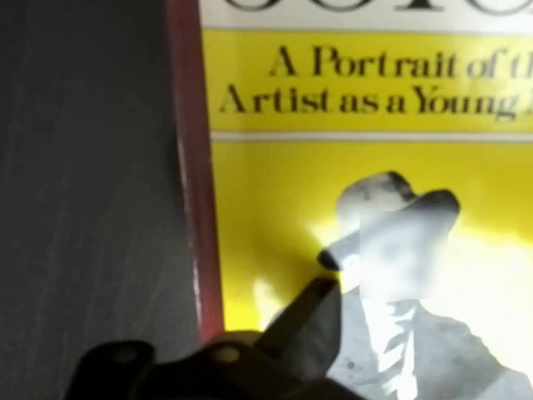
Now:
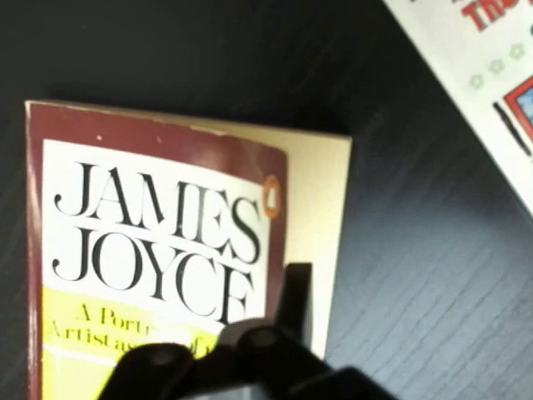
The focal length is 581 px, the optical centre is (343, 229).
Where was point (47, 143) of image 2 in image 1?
out of view
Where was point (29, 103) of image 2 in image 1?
out of view
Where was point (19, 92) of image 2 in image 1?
out of view
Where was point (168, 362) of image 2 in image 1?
on the gripper
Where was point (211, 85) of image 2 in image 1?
out of view
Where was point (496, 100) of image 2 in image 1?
out of view
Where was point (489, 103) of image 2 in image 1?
out of view
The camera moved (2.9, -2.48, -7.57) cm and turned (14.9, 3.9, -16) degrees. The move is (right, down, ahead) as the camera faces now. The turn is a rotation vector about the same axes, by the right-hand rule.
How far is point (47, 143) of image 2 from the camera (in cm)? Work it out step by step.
In image 1: out of view, so can't triangulate
Depth ≈ 19.7 cm
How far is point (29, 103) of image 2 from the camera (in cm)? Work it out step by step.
In image 1: out of view, so can't triangulate
Depth ≈ 19.6 cm
